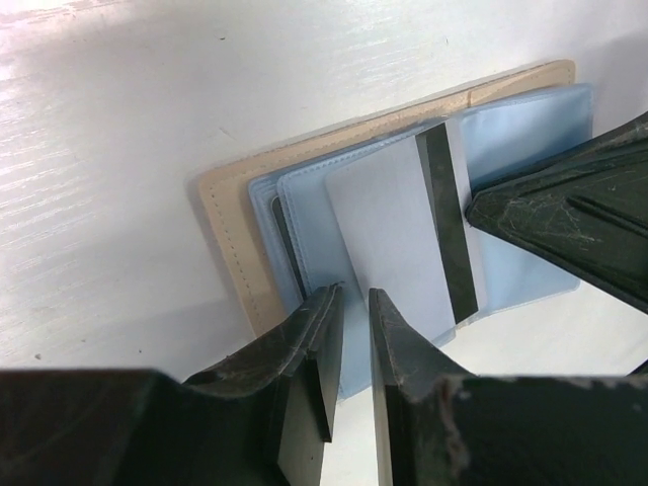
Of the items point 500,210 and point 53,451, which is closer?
point 53,451

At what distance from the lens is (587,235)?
0.142 metres

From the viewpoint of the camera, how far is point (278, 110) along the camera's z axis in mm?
135

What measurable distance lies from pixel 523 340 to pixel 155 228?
19.4 centimetres

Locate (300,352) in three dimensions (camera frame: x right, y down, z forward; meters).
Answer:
(-0.004, 0.022, 0.088)

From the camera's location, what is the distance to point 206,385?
0.228 ft

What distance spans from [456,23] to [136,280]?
13.5 cm

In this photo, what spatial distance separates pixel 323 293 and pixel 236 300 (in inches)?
1.32

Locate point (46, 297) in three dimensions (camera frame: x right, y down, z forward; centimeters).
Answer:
(-7.5, 1.5, 12.6)

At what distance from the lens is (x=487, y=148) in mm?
162

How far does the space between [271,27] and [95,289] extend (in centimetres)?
9.0

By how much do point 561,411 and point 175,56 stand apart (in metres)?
0.123

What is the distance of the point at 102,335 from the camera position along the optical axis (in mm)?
136

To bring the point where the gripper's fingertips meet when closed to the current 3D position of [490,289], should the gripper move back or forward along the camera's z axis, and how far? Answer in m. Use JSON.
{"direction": "forward", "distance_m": 0.037}

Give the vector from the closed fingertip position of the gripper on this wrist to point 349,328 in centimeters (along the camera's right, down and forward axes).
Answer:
(0.0, 1.4, 1.5)

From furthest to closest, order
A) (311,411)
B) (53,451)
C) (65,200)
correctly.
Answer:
(65,200) > (311,411) > (53,451)

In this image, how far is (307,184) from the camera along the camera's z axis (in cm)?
14.1

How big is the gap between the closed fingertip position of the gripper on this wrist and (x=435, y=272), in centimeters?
4.0

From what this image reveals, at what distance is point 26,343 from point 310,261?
0.083 meters

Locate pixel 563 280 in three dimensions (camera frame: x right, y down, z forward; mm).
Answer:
(115, 18, 200)

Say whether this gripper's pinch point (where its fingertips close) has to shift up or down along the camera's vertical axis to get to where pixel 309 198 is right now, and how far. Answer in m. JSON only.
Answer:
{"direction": "up", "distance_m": 0.032}

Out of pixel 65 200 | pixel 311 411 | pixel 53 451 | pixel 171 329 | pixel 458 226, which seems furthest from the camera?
pixel 458 226

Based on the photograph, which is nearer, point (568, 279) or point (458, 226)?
point (458, 226)

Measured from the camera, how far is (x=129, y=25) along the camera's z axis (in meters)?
0.114

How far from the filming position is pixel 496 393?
0.030m

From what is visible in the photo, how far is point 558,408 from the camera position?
29 mm
